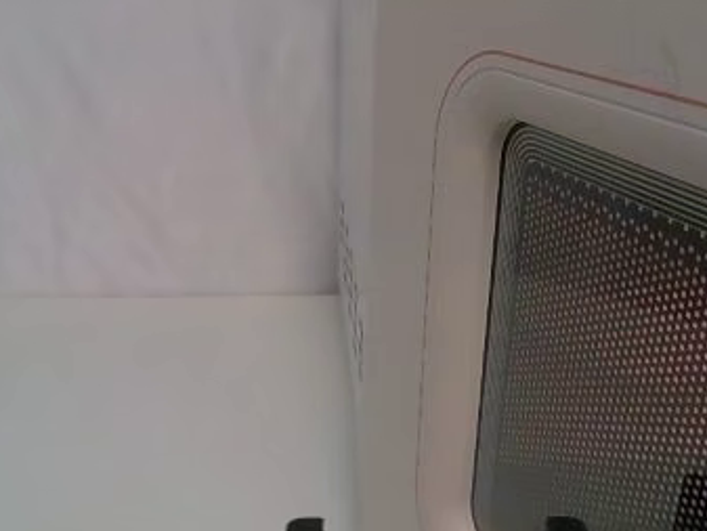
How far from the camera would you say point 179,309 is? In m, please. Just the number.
0.552

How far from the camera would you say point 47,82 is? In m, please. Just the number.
0.514

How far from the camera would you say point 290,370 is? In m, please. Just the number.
0.480

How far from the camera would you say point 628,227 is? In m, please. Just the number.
0.176

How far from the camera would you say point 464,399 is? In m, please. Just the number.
0.256

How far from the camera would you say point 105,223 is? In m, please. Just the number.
0.553

